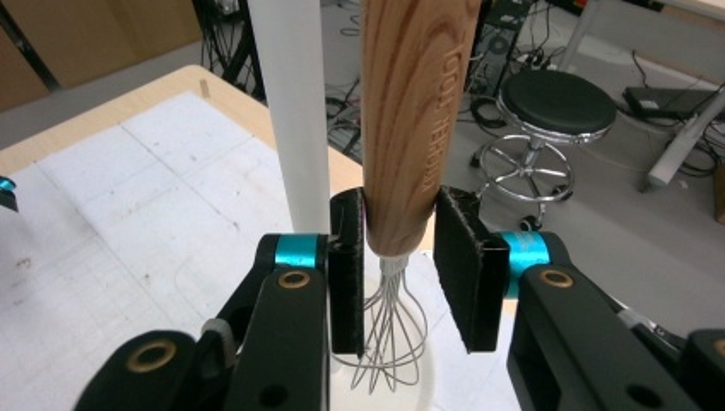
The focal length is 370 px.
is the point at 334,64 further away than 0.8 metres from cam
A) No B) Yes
B
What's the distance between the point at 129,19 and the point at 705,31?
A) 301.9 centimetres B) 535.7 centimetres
A
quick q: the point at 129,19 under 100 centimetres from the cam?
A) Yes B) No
B
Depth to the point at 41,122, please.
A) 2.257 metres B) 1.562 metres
B
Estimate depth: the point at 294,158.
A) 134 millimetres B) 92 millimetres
A
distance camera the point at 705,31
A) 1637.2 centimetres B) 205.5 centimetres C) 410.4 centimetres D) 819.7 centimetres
B
